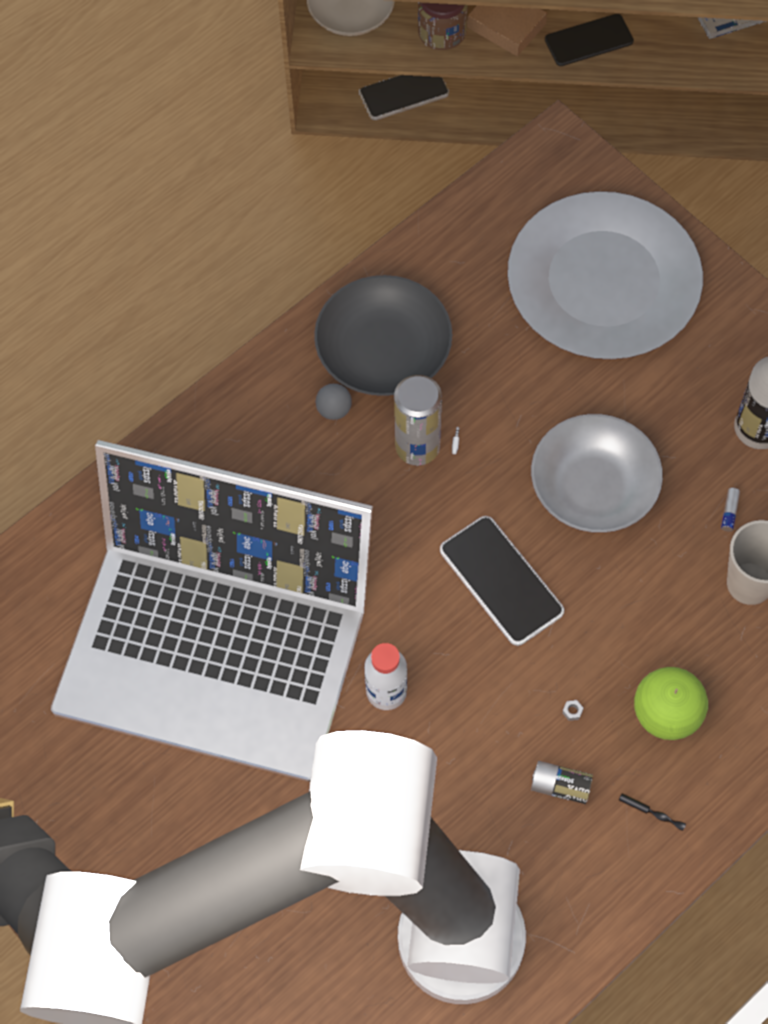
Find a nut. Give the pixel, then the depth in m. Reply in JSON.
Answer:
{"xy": [576, 706], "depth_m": 2.029}

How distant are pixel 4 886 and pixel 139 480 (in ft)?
1.744

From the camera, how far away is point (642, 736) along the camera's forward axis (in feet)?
6.626

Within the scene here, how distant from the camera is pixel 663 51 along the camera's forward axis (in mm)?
3074

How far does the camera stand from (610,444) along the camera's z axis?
2155 mm

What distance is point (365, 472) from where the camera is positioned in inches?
84.89

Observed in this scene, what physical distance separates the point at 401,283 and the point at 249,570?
1.378 ft

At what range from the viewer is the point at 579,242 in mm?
2277

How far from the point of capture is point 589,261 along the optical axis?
2.266 metres

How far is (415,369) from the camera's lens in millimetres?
2204

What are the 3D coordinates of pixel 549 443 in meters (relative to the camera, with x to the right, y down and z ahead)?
(0.194, -0.080, 2.139)

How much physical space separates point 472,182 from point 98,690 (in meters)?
0.804

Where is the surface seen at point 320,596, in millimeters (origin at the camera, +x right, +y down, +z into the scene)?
(-72, 96, 2067)

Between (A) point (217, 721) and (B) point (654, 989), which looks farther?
(B) point (654, 989)

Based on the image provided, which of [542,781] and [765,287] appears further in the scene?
[765,287]

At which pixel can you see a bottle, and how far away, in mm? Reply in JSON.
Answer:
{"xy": [386, 677], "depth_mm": 1954}

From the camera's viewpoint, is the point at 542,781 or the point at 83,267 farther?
the point at 83,267

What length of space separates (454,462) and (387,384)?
128 mm

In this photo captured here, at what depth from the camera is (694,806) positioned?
1987mm
